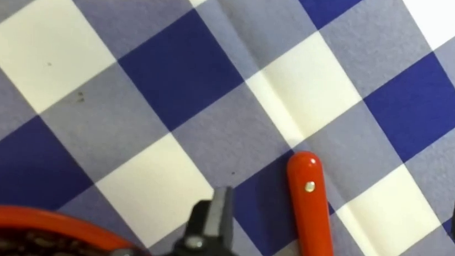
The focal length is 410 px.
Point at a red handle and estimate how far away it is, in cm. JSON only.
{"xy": [305, 171], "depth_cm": 19.3}
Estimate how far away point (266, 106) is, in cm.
19.7
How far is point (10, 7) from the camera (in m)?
0.178
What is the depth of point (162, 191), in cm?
19.5
